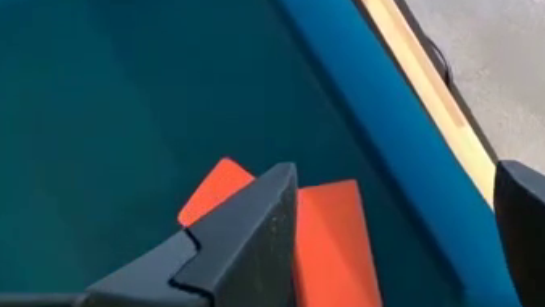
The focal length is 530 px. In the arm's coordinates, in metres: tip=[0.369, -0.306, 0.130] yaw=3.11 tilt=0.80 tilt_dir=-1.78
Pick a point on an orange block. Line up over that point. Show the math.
Orange block: pixel (336, 277)
Spot straight below the gripper: (329, 250)
Offset right in the image ≈ 0.003 m
Offset up in the image ≈ -0.010 m
Image right, in the arm's axes = (cos(yaw), sin(yaw)) = (cos(3.11), sin(3.11)) = (-1.000, 0.032)
Image up, in the arm's axes = (-sin(yaw), cos(yaw)) = (-0.032, -1.000)
Move = offset right × image right + offset up × image up = 0.003 × (-1.000, 0.032) + (-0.010) × (-0.032, -1.000) = (-0.003, 0.010) m
Target = tip + move = (0.369, -0.306) + (-0.003, 0.010) = (0.366, -0.296) m
Distance to move = √((-0.003)² + 0.010²) = 0.010 m
Lined up to begin with (within 0.02 m)? 0.010 < 0.02, so yes
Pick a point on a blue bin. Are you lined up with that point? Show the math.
Blue bin: pixel (100, 33)
Spot straight below the gripper: (329, 250)
Offset right in the image ≈ -0.107 m
Offset up in the image ≈ 0.100 m
Image right, in the arm's axes = (cos(yaw), sin(yaw)) = (cos(3.11), sin(3.11)) = (-1.000, 0.032)
Image up, in the arm's axes = (-sin(yaw), cos(yaw)) = (-0.032, -1.000)
Move = offset right × image right + offset up × image up = -0.107 × (-1.000, 0.032) + 0.100 × (-0.032, -1.000) = (0.104, -0.103) m
Target = tip + move = (0.369, -0.306) + (0.104, -0.103) = (0.473, -0.409) m
Distance to move = √(0.104² + (-0.103)²) = 0.146 m
Lined up (within 0.02 m)? 0.146 ≥ 0.02, so no
